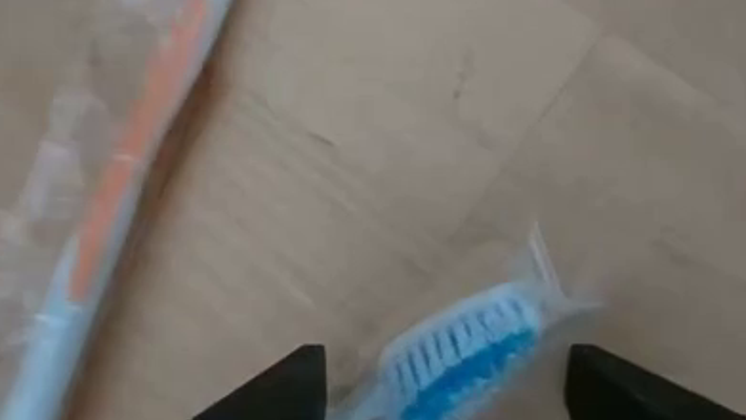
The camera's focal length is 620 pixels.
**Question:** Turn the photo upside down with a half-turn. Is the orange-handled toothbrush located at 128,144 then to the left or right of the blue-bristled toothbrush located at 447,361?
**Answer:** right

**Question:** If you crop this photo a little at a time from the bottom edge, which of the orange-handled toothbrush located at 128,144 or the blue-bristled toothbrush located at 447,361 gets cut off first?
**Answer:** the blue-bristled toothbrush

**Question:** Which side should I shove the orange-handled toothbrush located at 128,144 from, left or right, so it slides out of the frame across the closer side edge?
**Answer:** right

